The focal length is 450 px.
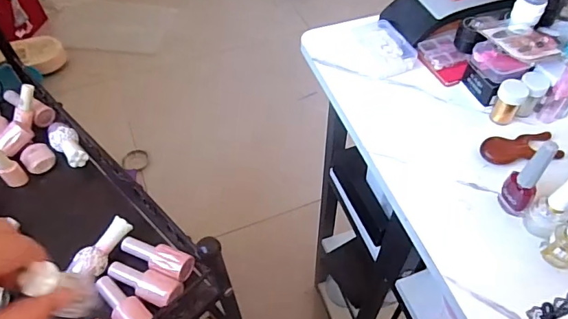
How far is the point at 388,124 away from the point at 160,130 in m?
1.079

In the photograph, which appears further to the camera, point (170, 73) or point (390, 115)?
point (170, 73)

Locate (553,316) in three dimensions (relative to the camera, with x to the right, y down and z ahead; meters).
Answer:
(0.238, 0.138, 0.383)

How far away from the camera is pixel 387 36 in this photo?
0.604 m

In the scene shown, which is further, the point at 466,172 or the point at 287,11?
the point at 287,11

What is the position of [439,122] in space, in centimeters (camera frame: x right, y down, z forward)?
(18.2, -4.4, 51.7)

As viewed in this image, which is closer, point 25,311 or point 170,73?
point 25,311

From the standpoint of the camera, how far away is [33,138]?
0.643 metres

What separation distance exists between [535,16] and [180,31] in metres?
1.693

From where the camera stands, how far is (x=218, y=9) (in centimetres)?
200.4

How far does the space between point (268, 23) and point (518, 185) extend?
168.8 cm

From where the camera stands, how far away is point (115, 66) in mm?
1890

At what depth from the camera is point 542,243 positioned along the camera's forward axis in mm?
416

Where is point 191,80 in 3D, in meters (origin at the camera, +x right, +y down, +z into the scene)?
(-0.400, -0.342, 1.964)

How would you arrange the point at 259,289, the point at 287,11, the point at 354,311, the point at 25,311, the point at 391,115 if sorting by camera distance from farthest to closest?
the point at 287,11 → the point at 259,289 → the point at 354,311 → the point at 391,115 → the point at 25,311

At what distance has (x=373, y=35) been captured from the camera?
23.72 inches

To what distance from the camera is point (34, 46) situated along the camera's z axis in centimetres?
167.0

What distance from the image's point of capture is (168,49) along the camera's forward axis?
1.989 meters

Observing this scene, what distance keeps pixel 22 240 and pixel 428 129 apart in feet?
1.348

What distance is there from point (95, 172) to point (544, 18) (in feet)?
2.011

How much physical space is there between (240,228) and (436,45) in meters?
0.980

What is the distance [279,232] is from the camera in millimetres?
1392

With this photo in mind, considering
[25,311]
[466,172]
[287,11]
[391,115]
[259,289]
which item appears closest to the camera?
[25,311]
